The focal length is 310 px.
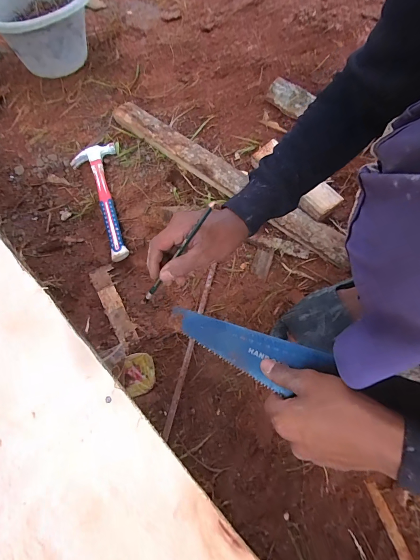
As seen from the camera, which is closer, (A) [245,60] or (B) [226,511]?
(B) [226,511]

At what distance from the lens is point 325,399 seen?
11.89 inches

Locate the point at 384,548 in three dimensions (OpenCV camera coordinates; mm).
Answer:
(208, 322, 450)

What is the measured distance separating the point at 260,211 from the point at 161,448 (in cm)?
27.6

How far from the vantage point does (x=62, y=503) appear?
0.979ft

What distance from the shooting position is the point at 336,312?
461mm

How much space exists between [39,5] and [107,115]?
314 millimetres

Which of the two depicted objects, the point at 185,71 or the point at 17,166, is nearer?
the point at 17,166

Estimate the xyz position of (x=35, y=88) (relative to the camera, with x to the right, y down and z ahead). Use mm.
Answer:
(-427, -467, 650)

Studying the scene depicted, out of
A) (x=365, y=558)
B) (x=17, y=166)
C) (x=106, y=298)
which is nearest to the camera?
(x=365, y=558)

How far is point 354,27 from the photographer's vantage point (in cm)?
69.6

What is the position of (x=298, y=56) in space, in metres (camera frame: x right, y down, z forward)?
(0.210, -0.534, 0.688)

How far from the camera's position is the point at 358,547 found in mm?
450

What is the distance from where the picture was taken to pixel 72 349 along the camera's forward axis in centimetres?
34.1

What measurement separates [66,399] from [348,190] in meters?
0.590

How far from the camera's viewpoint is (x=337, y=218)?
60.8 centimetres

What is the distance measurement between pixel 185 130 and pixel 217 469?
63.4 centimetres

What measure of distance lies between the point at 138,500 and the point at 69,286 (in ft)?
1.231

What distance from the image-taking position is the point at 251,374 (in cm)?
38.4

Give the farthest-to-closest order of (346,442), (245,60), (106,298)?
(245,60) → (106,298) → (346,442)

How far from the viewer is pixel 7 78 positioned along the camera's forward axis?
2.121ft

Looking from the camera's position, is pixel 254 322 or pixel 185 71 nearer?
pixel 254 322

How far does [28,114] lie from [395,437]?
2.786ft
